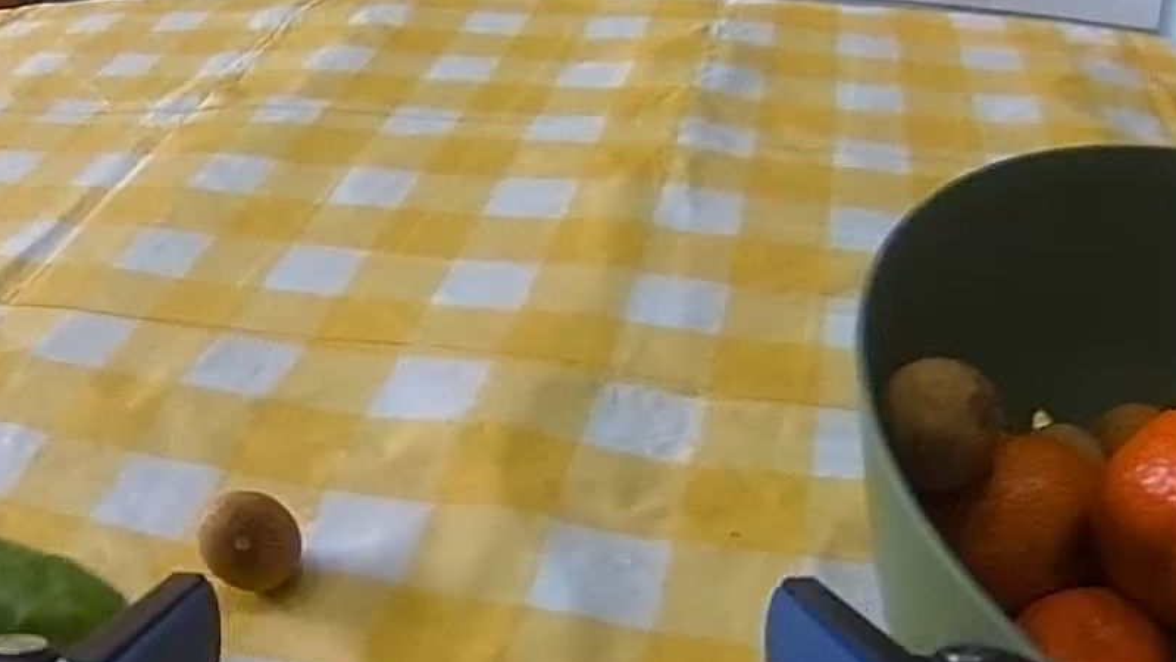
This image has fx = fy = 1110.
Q1. Please report the distance between the lens and the smooth pale green bowl.
A1. 25.9 centimetres.

Q2. Grasp planning: width of the small round brown fruit at (x=247, y=537)?
A2. 2.5 centimetres.

Q3. I want to know how far the small round brown fruit at (x=247, y=537) is from the camera.
A3. 25.4 centimetres.

